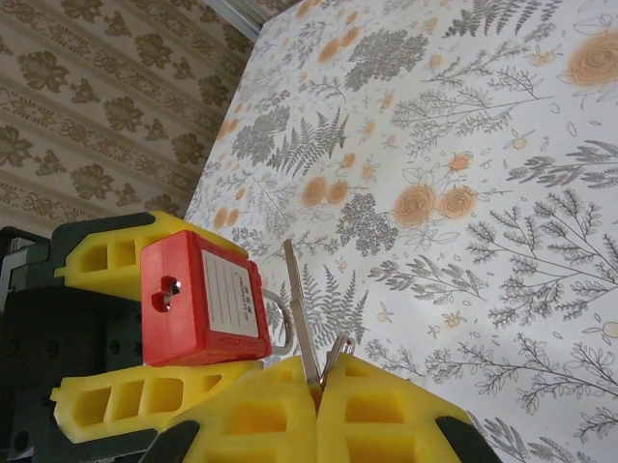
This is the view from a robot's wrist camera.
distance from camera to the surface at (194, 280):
113 millimetres
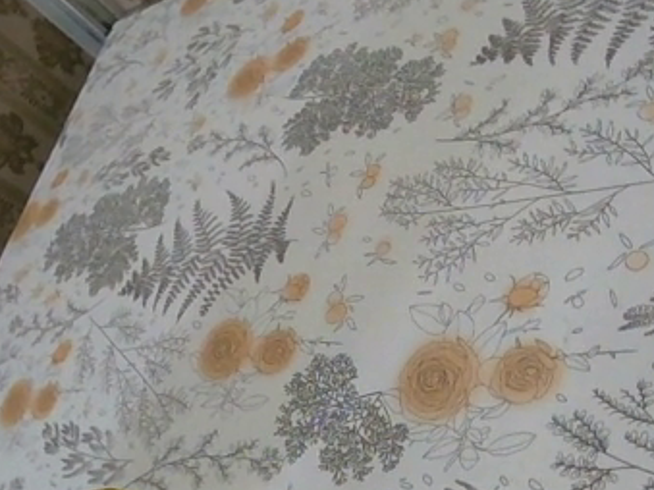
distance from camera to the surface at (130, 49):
764 millimetres
